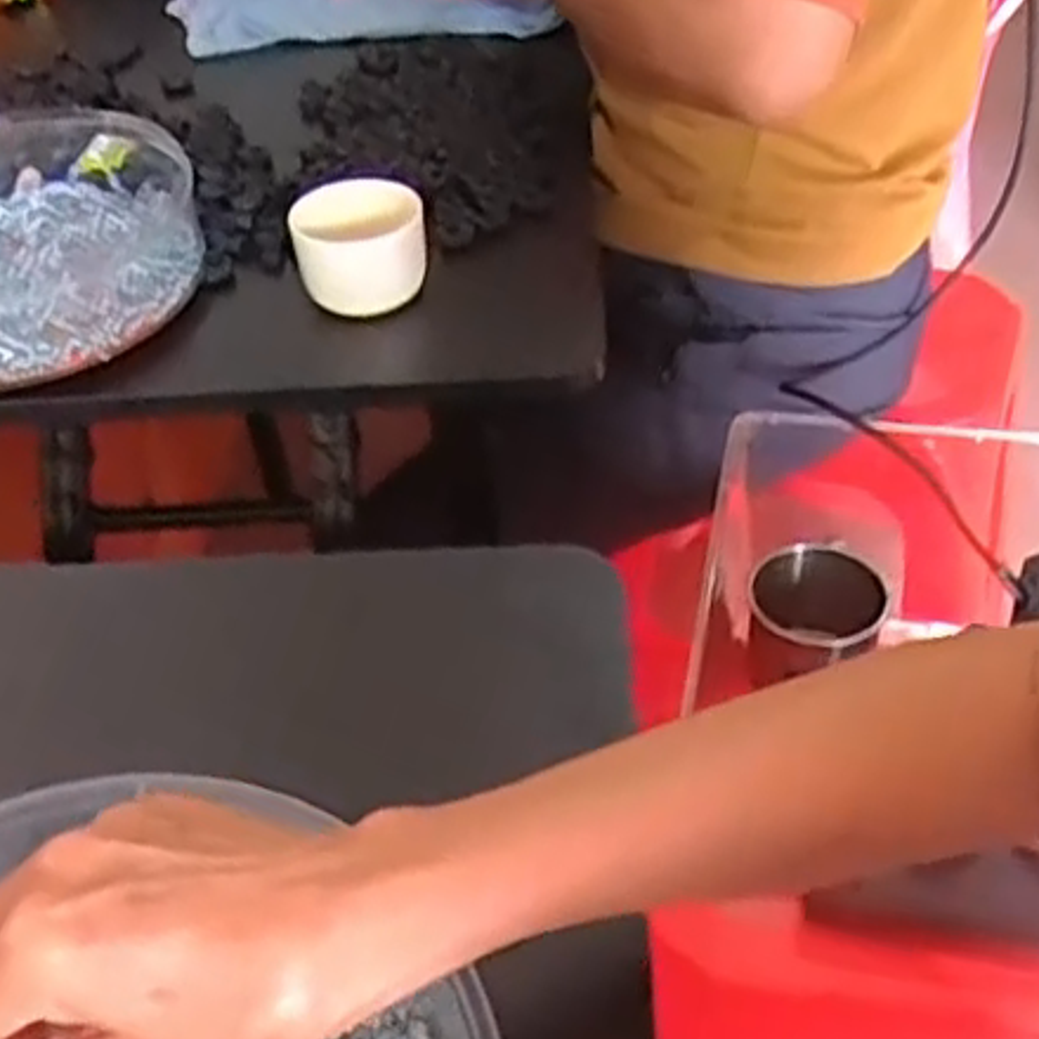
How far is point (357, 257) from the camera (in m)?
0.66
